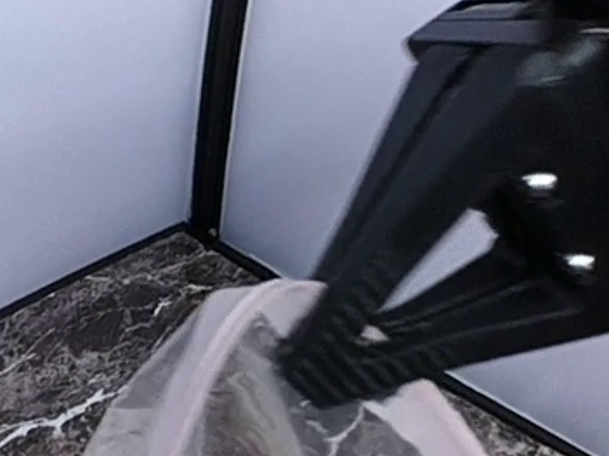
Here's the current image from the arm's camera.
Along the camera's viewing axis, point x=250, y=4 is 63.5 cm out.
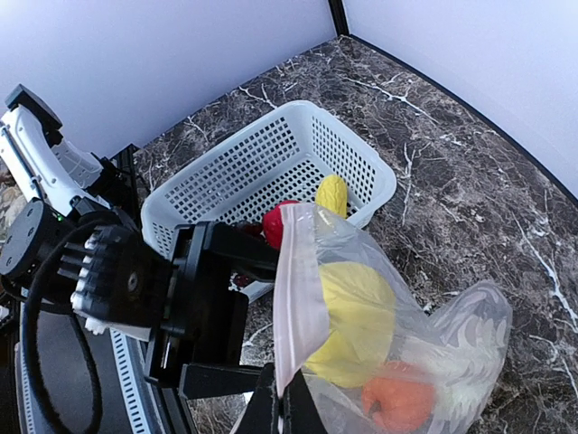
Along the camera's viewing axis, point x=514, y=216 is 38.9 cm out.
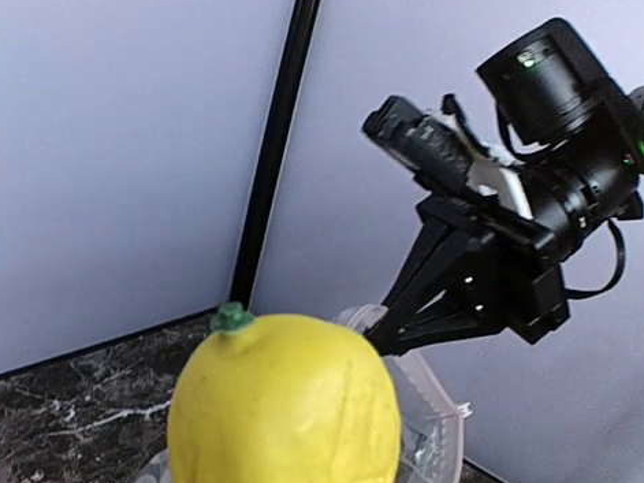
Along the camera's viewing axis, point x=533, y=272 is 22.1 cm out.
